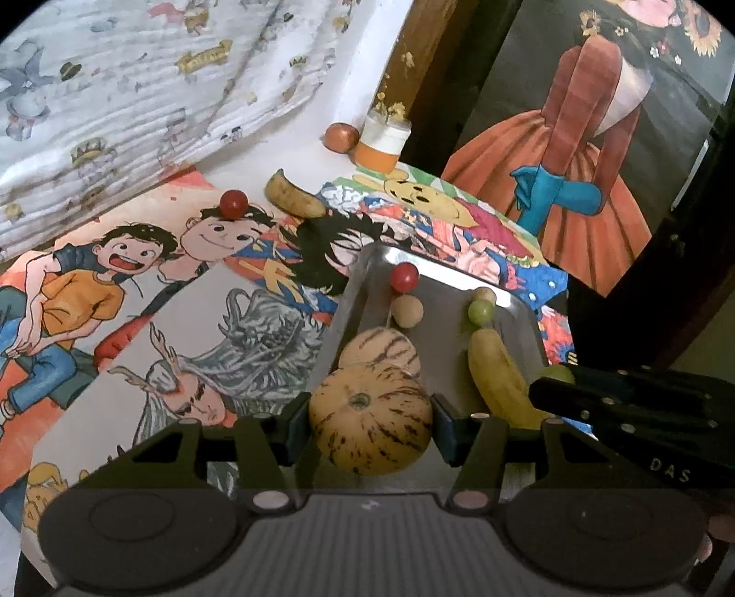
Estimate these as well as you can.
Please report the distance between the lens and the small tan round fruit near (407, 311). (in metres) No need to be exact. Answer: Around 0.28 metres.
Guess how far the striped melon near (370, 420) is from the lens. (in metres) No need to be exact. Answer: Roughly 0.12 metres from the viewpoint.
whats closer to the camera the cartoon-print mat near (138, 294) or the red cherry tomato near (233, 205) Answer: The cartoon-print mat is closer to the camera.
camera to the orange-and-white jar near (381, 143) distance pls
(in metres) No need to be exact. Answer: Close to 0.53 metres.
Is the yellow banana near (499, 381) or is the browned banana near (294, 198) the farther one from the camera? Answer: Probably the browned banana.
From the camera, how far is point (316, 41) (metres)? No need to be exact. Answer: Around 0.35 metres.
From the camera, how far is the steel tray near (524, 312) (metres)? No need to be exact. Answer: That's 0.35 metres.
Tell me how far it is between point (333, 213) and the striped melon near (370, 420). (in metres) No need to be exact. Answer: 0.33 metres or so.
